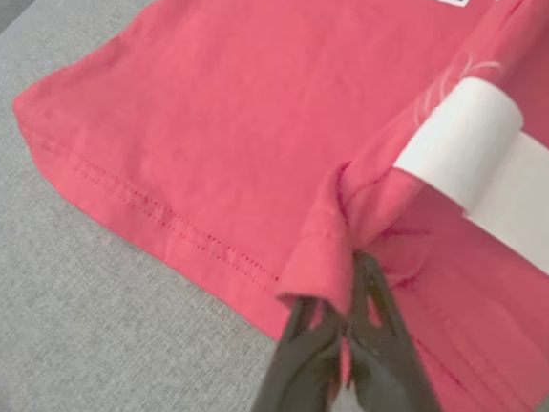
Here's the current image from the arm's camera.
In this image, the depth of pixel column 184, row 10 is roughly 9.2 inches.
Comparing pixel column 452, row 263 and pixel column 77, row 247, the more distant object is pixel column 77, row 247.
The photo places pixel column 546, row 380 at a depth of 4.5 inches.
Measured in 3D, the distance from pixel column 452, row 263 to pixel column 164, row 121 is 5.1 inches.
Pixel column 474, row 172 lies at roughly 4.0 inches from the camera.
